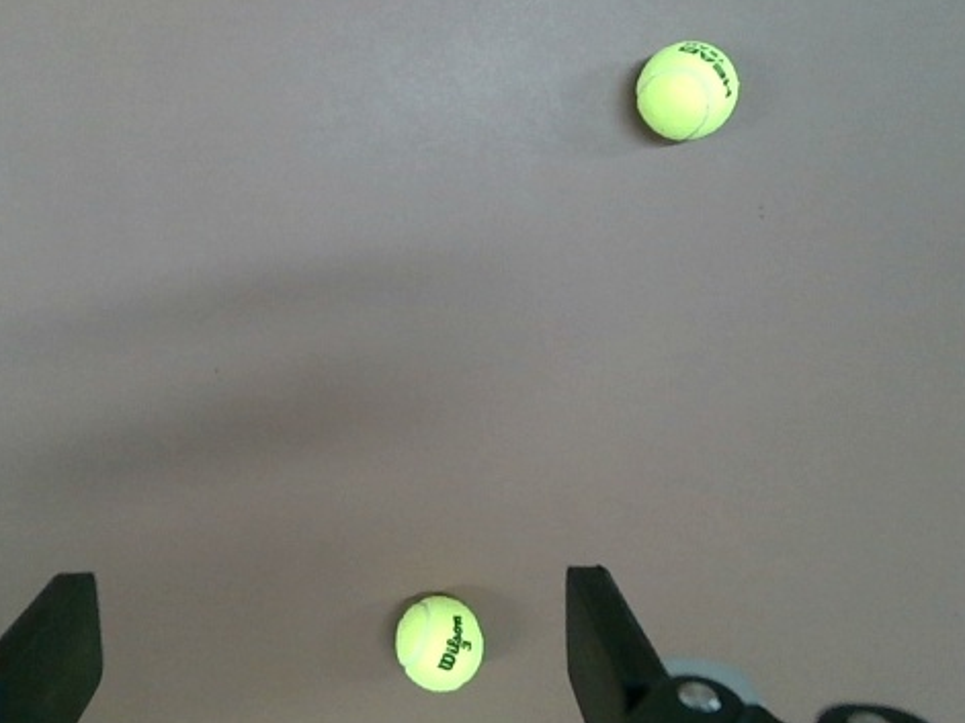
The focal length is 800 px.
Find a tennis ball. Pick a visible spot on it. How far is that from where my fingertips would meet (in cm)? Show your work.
Where the fingertips would meet: at (333, 580), depth ≈ 16.4 cm
Tennis ball: at (689, 84), depth ≈ 52.6 cm
Ahead = object depth - fingertip depth = 52.6 - 16.4 = 36.2 cm
Right of the fingertips ≈ 21.3 cm
Down from the fingertips ≈ -19.8 cm
Total distance = sqrt(ahead^2 + right^2 + down^2) = sqrt(36.2^2 + 21.3^2 + (-19.8)^2) = 46.4 cm
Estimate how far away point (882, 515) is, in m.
0.636
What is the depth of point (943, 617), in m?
0.650
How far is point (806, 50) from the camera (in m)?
0.576
